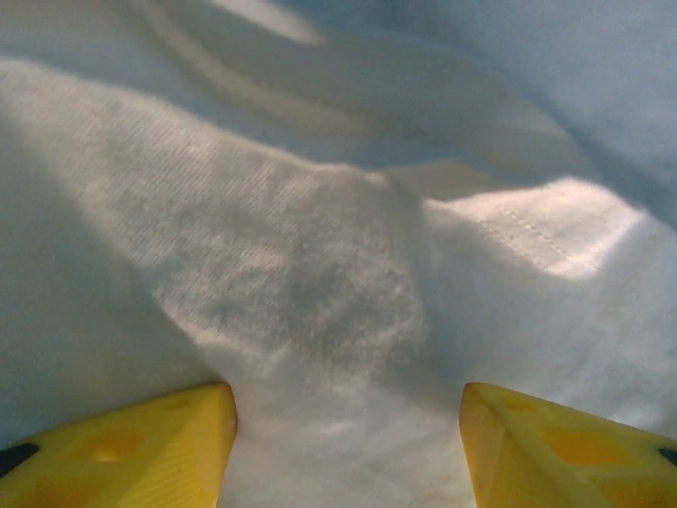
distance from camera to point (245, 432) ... 3.8 inches
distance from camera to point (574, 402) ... 5.1 inches
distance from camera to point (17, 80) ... 2.5 inches
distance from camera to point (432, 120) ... 3.4 inches
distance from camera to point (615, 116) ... 3.9 inches
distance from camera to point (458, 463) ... 4.8 inches
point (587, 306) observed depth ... 4.6 inches
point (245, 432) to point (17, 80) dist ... 3.2 inches
